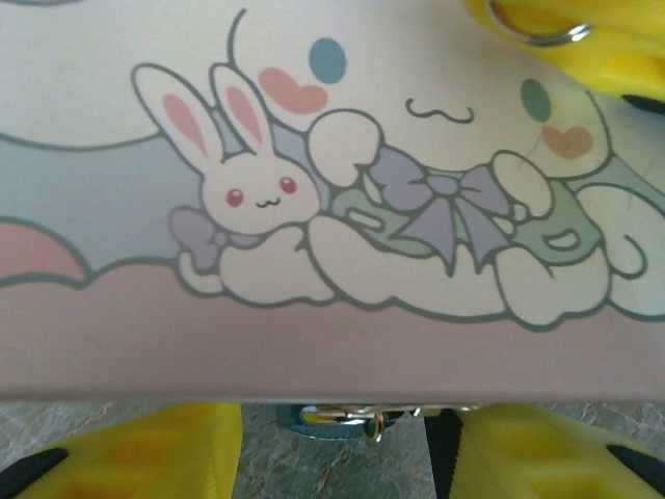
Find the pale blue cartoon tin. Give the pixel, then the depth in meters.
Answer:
(333, 156), 0.055 meters

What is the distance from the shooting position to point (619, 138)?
0.060m

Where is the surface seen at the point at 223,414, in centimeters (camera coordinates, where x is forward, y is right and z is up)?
(8.1, -2.0, -3.2)

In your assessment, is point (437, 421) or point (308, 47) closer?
point (308, 47)

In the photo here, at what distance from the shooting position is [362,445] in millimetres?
113

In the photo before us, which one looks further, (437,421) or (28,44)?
(437,421)

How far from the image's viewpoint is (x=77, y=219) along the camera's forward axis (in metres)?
0.047

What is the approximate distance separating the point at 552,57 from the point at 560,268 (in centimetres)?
2.9

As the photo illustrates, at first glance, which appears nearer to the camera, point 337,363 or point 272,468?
point 337,363

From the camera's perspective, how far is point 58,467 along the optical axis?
0.062 m

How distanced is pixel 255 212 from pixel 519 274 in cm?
3.7

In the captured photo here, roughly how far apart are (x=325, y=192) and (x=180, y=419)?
52 millimetres

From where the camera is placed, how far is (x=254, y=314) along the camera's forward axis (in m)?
0.050

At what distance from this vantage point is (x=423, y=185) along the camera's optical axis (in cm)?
5.4

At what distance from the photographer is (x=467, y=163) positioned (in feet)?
0.180

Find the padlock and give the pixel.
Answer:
(333, 424)

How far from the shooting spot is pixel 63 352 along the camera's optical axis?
0.149 feet

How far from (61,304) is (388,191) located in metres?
0.042

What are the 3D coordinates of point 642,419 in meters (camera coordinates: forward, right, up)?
(0.135, 0.105, -0.056)
